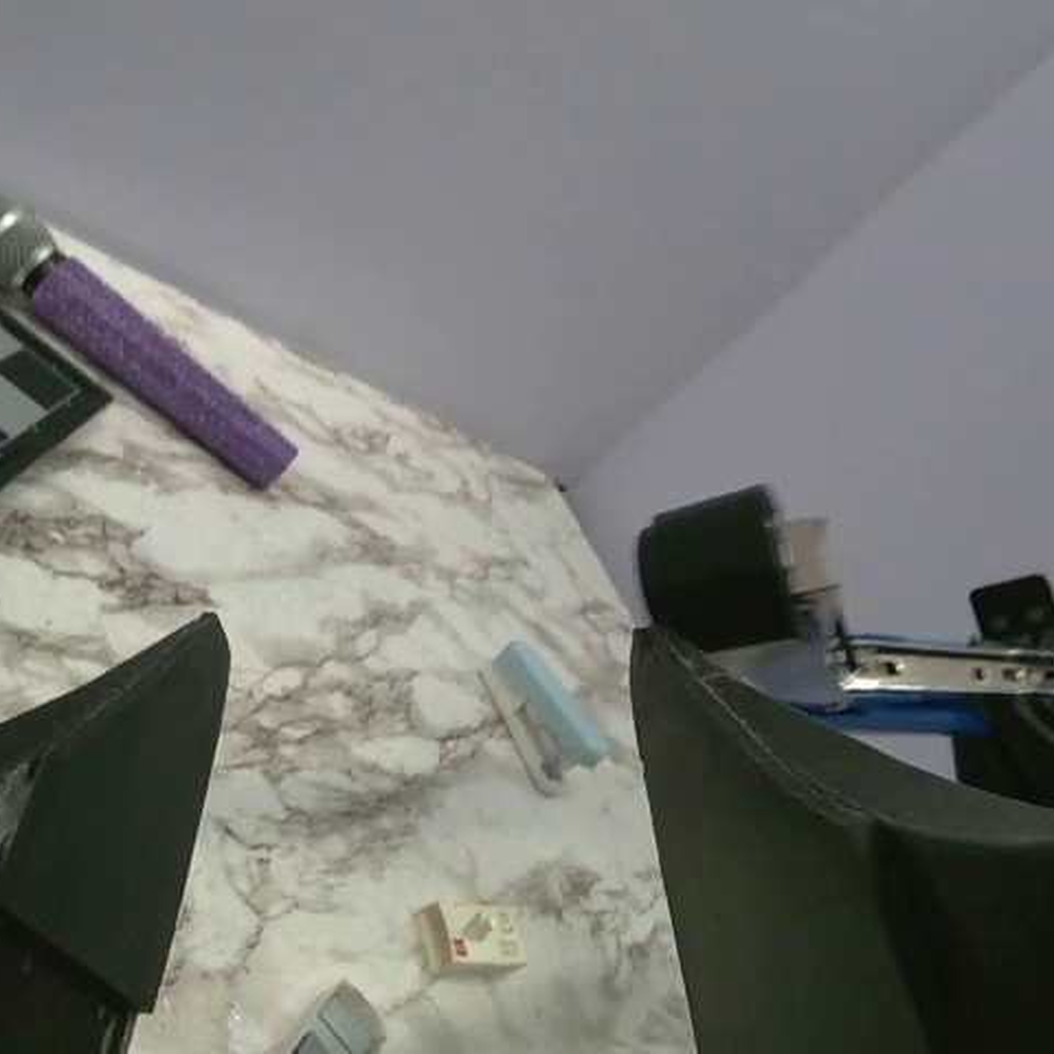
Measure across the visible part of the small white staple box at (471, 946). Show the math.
Physical size ≈ 3.1 cm
Edge pixels: (470, 906), (473, 972)
Apparent size = √((473 − 470)² + (972 − 906)²) = 66 px
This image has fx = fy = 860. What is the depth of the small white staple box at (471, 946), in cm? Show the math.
Depth = focal length × physical size / apparent size = 860 × 3.1 / 66 = 40.4 cm
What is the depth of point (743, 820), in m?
0.09
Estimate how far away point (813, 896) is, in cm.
7.2
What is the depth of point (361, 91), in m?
0.63
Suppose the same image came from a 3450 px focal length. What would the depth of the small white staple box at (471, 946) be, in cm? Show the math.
Depth = focal length × physical size / apparent size = 3450 × 3.1 / 66 = 162.0 cm
